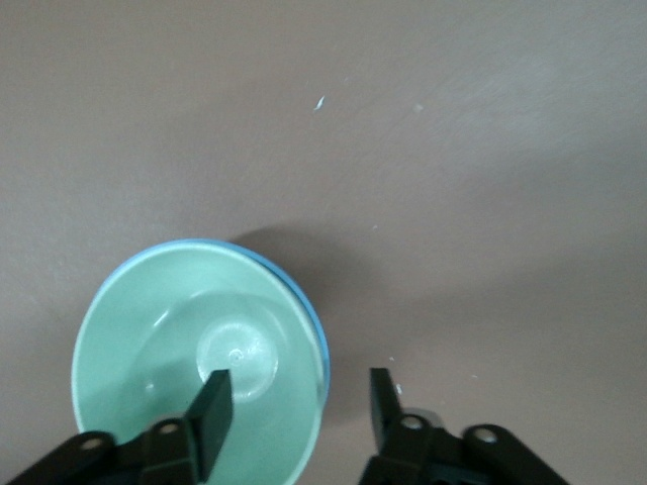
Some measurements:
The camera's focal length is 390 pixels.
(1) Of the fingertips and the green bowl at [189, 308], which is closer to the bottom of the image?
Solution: the fingertips
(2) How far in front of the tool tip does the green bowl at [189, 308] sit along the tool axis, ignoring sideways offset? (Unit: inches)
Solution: 2.2 in
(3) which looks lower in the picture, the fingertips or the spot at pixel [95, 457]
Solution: the spot at pixel [95, 457]
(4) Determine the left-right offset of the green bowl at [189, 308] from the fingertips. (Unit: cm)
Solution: left 6.5 cm
